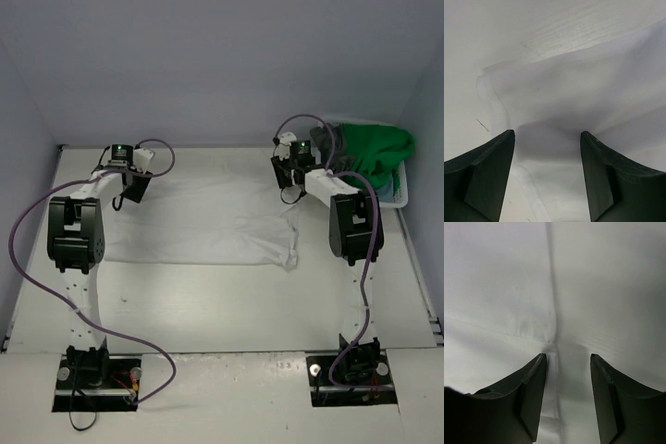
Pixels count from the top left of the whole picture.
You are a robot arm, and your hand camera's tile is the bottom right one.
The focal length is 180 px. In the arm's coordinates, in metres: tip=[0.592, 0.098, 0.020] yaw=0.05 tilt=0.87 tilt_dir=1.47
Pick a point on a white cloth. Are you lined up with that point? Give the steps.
White cloth: pixel (491, 291)
Where the gripper would land if lowered vertically: (565, 355)
Gap right in the image ≈ -0.062 m
Gap up in the image ≈ 0.055 m
Image right, in the arm's axes = (cos(yaw), sin(yaw)) = (cos(0.05), sin(0.05)) = (0.999, 0.050)
Image up, in the arm's axes = (-sin(yaw), cos(yaw)) = (-0.050, 0.999)
Move = gap right × image right + gap up × image up = -0.062 × (0.999, 0.050) + 0.055 × (-0.050, 0.999) = (-0.065, 0.052) m
New position = tip + move = (0.592, 0.098) + (-0.065, 0.052) = (0.527, 0.150) m
Length of the move = √((-0.065)² + 0.052²) = 0.083 m
Lined up (within 0.02 m)? 0.083 ≥ 0.02, so no
